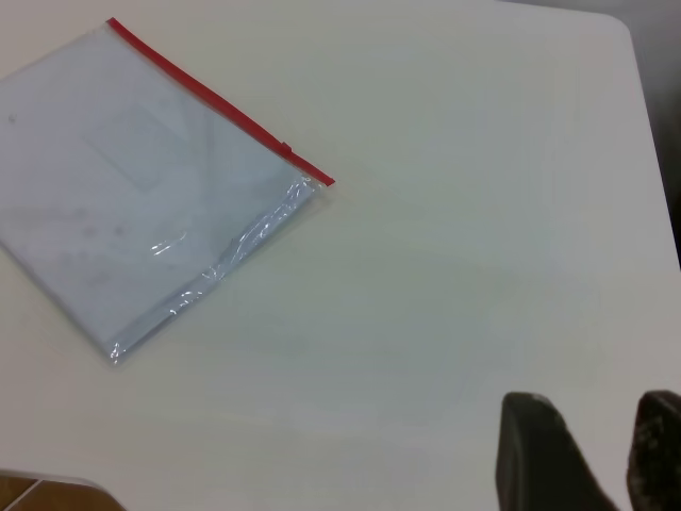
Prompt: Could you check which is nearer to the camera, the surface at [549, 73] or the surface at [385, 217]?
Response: The surface at [385, 217], by the look of it.

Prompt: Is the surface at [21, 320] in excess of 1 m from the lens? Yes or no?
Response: no

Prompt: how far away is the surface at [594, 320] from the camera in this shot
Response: About 0.512 m from the camera.

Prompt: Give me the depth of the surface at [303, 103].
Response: Approximately 0.615 m.

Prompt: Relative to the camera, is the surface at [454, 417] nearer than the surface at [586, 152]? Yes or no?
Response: yes

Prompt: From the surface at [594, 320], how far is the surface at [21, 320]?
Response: I get 0.438 m.

